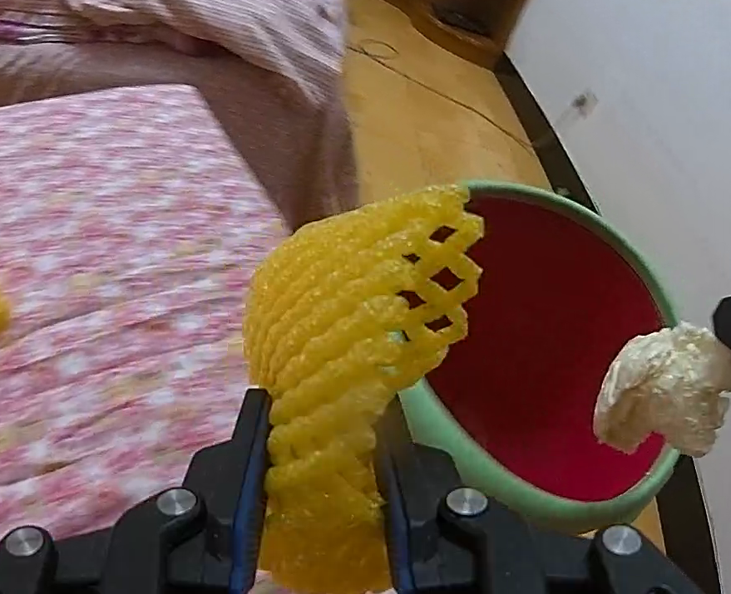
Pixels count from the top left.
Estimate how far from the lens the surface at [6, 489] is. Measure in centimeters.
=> The camera is 15.9 cm from the surface at [6, 489].
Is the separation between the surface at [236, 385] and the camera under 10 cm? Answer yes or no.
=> No
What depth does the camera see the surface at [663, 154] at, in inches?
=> 45.3 in, roughly.
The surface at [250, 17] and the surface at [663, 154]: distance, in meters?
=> Roughly 1.096 m in a straight line.
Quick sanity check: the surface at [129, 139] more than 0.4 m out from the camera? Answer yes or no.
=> No
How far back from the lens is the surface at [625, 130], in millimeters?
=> Close to 1313 mm.
